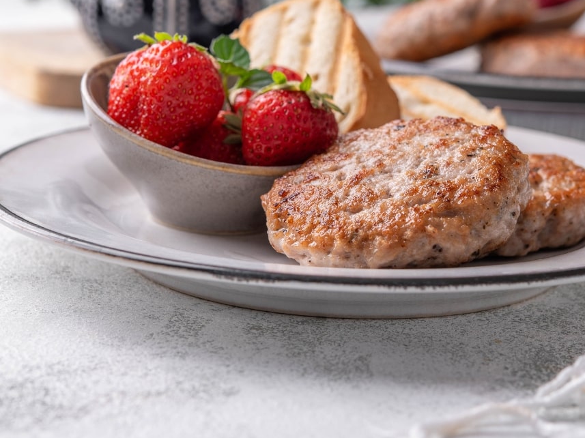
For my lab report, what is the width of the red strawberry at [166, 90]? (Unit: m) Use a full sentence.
The width across the red strawberry at [166, 90] works out to 0.037 m.
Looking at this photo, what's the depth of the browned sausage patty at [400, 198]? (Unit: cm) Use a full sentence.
Measured from the camera, the browned sausage patty at [400, 198] is 45.0 cm away.
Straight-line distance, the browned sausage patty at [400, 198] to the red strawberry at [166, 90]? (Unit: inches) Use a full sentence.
The direct distance between the browned sausage patty at [400, 198] and the red strawberry at [166, 90] works out to 3.5 in.
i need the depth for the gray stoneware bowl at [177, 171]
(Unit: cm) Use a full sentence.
The distance between the lens and the gray stoneware bowl at [177, 171] is 48.3 cm.
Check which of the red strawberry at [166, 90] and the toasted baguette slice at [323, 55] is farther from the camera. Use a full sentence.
Comparing the red strawberry at [166, 90] with the toasted baguette slice at [323, 55], the object at greater depth is the toasted baguette slice.
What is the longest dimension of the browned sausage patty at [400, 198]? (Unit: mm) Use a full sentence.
Measured along its longest side, the browned sausage patty at [400, 198] is about 77 mm.
